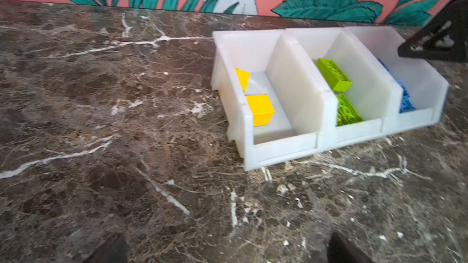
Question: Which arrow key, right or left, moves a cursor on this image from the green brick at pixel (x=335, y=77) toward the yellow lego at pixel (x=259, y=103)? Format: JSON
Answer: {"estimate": "left"}

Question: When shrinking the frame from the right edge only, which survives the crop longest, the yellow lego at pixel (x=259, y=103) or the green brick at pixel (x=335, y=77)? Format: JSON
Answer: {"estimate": "the yellow lego"}

